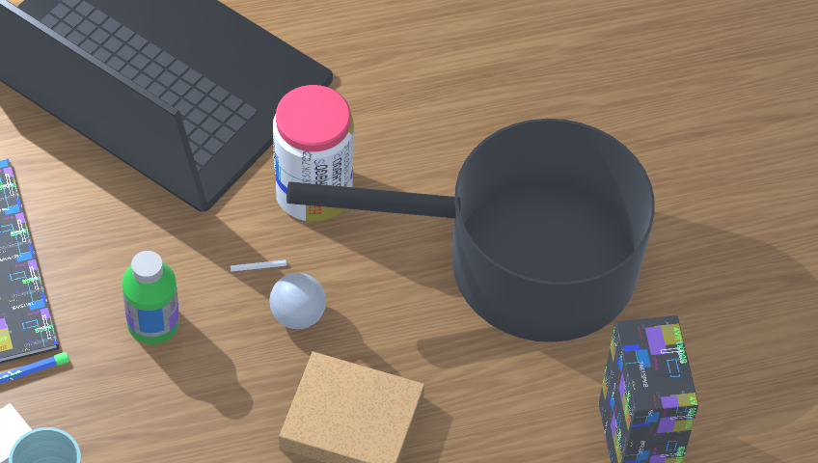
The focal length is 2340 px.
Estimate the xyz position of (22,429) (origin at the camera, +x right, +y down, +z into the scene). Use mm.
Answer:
(-371, 190, 2242)

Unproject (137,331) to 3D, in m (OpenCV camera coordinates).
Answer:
(-0.272, 0.100, 2.340)

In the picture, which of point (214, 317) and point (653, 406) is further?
point (214, 317)

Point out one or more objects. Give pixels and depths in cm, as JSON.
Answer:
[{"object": "bottle", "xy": [150, 299], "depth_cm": 228.8}]

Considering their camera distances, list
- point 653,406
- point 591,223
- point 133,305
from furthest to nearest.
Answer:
1. point 591,223
2. point 133,305
3. point 653,406

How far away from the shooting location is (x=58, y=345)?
234.2 cm

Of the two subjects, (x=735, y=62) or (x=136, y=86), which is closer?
(x=136, y=86)

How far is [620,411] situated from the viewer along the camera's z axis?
2.219 meters

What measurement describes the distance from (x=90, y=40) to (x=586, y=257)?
0.594m

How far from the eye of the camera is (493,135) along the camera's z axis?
2369mm

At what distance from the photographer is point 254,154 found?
8.109 ft

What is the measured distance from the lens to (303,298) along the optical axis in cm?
232.7

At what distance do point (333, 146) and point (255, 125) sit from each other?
18.0 centimetres

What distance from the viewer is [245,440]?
2.298 metres

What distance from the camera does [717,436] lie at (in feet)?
7.605

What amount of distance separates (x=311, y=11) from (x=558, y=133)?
1.175 ft

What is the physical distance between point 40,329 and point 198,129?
289mm

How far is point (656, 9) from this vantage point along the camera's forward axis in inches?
102.90
